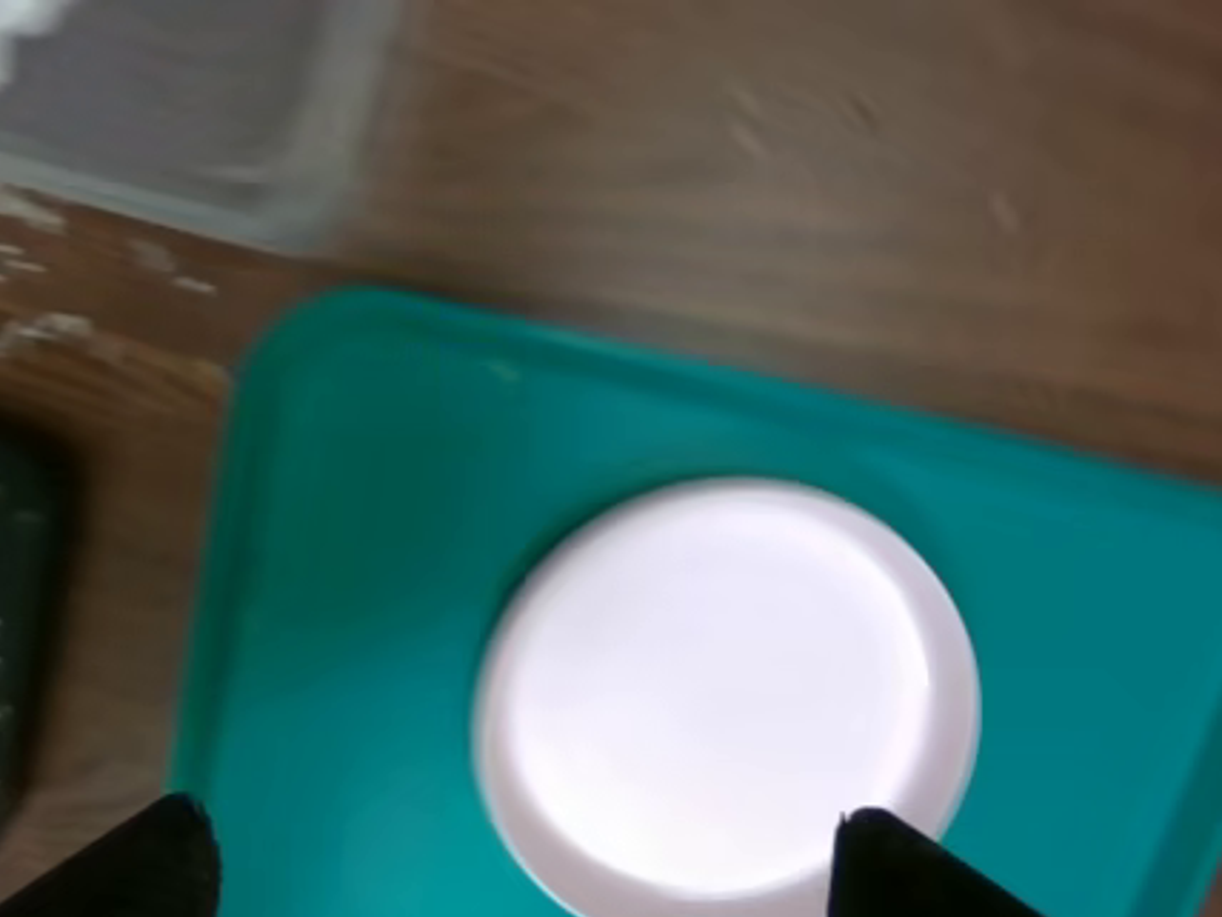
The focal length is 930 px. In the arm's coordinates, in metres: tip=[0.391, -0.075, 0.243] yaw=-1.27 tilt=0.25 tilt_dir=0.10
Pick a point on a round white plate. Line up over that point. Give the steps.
Round white plate: at (732, 669)
Going straight down, the gripper lands at: (495, 467)
Offset right in the image ≈ 0.091 m
Offset up in the image ≈ -0.077 m
Image right, in the arm's axes = (cos(yaw), sin(yaw)) = (cos(-1.27), sin(-1.27)) = (0.296, -0.955)
Image up, in the arm's axes = (-sin(yaw), cos(yaw)) = (0.955, 0.296)
Move = offset right × image right + offset up × image up = 0.091 × (0.296, -0.955) + (-0.077) × (0.955, 0.296) = (-0.047, -0.110) m
Goal = tip + move = (0.391, -0.075) + (-0.047, -0.110) = (0.344, -0.185) m
Length of the move = √((-0.047)² + (-0.110)²) = 0.120 m
Lined up before the move (within 0.02 m)? 0.120 ≥ 0.02, so no
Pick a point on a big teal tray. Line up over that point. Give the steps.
Big teal tray: at (446, 429)
Going straight down, the gripper lands at: (495, 467)
Offset right in the image ≈ -0.018 m
Offset up in the image ≈ 0.014 m
Image right, in the arm's axes = (cos(yaw), sin(yaw)) = (cos(-1.27), sin(-1.27)) = (0.296, -0.955)
Image up, in the arm's axes = (-sin(yaw), cos(yaw)) = (0.955, 0.296)
Move = offset right × image right + offset up × image up = -0.018 × (0.296, -0.955) + 0.014 × (0.955, 0.296) = (0.008, 0.021) m
Goal = tip + move = (0.391, -0.075) + (0.008, 0.021) = (0.399, -0.054) m
Length of the move = √(0.008² + 0.021²) = 0.022 m
Lined up before the move (within 0.02 m)? 0.022 ≥ 0.02, so no
